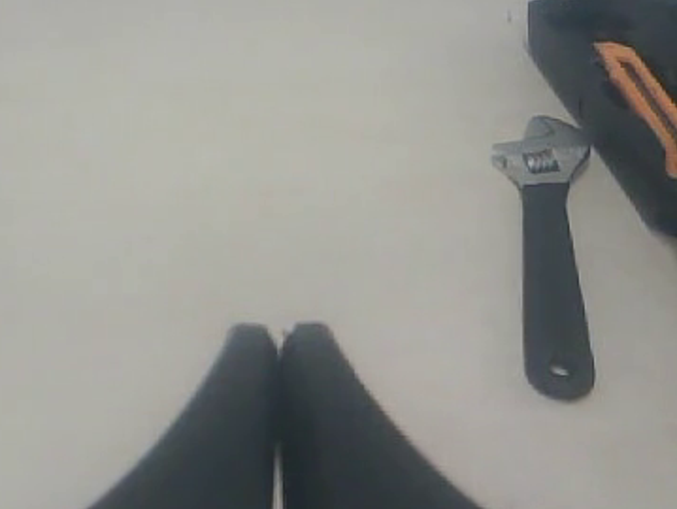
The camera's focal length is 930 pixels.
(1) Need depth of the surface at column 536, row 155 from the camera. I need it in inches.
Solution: 16.9
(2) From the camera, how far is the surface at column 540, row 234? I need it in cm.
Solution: 39.5
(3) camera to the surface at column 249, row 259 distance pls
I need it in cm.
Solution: 40.3
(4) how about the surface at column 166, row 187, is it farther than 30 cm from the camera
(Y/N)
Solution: Y
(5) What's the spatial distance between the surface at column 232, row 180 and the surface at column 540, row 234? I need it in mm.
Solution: 144
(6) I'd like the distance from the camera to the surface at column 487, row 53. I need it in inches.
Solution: 20.4
